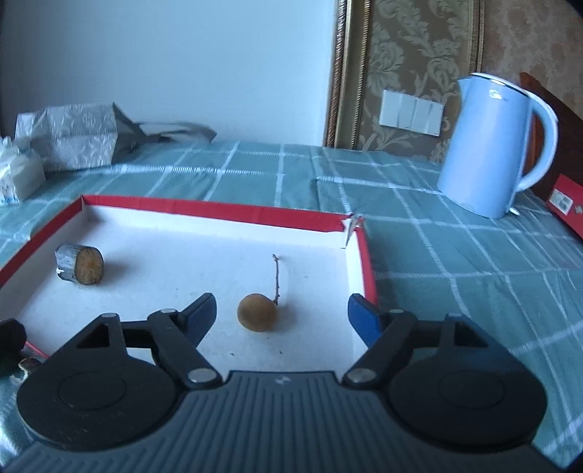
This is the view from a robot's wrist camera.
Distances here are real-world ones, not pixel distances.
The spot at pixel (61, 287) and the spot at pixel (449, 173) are 55.4 cm apart.
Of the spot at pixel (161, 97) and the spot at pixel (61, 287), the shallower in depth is the spot at pixel (61, 287).
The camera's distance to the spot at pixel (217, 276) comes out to 22.1 cm.
